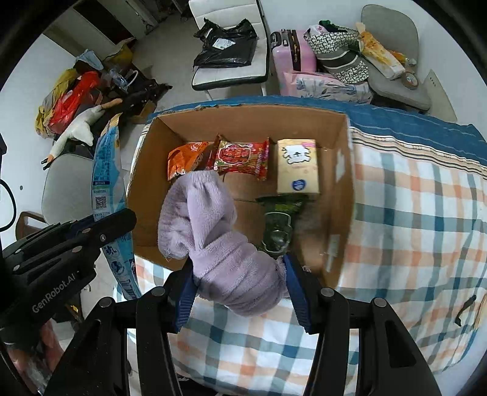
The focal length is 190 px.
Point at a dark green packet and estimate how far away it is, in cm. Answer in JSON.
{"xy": [278, 222], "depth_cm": 26.7}
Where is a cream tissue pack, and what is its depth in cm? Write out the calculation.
Location: (298, 166)
Endpoints: (277, 166), (318, 166)
Size in pixels = 318 - 277 = 41 px
Real size: about 6.4 cm
Depth = focal length * real size / size in pixels = 190 * 6.4 / 41 = 29.7 cm
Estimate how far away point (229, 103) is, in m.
0.396
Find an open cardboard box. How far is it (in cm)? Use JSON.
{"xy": [344, 171], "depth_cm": 23.0}
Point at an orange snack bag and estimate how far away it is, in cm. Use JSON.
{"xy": [183, 160], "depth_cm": 33.1}
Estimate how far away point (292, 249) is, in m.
0.301
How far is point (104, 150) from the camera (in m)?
0.114
